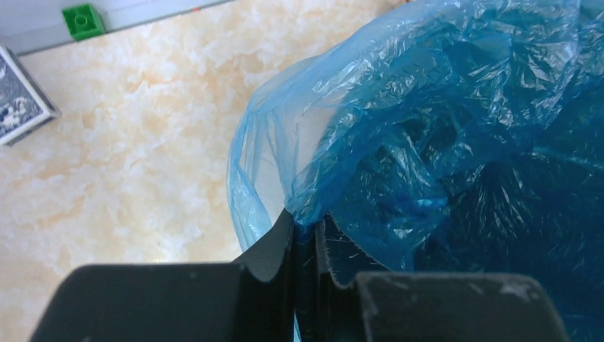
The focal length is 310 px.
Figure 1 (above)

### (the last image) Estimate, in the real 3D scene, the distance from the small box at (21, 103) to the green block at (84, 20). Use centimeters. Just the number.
11.6

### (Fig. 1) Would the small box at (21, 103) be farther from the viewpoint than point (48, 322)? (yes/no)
yes

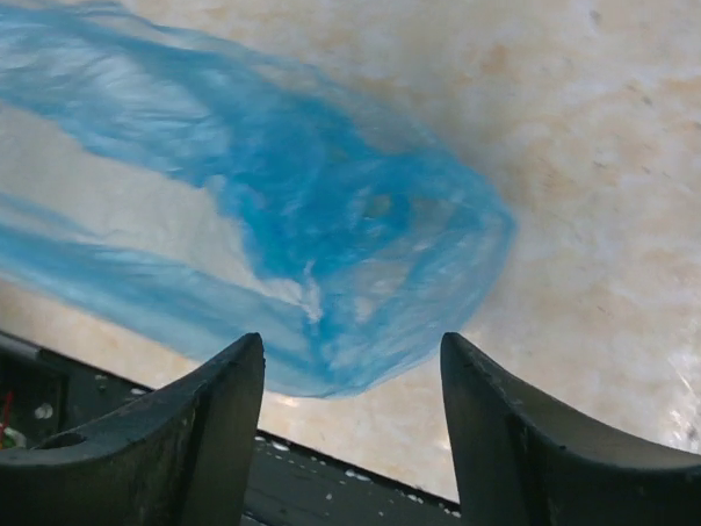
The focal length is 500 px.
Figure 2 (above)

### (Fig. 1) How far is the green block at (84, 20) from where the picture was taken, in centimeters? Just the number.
34.8

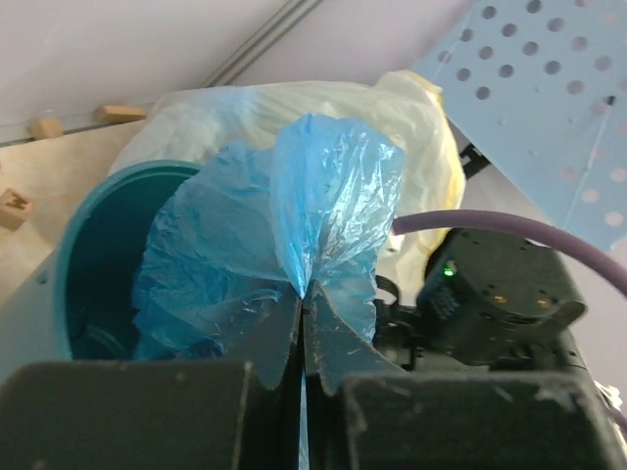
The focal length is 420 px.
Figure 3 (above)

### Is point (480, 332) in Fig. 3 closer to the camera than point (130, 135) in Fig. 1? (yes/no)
yes

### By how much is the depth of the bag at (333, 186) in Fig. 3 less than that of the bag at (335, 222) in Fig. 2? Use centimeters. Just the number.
19.8

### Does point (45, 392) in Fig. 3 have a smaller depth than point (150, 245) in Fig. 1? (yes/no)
yes

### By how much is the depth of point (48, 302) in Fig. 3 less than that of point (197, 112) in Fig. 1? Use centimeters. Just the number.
16.2

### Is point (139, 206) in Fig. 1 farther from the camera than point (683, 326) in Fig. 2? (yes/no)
yes

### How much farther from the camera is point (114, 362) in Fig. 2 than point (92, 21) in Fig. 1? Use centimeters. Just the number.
9.1

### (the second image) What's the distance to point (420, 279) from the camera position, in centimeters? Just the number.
32.3

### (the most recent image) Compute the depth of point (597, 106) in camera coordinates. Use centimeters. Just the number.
59.3

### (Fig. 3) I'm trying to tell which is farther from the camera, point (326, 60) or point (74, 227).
point (326, 60)

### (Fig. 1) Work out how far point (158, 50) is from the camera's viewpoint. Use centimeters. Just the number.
36.5

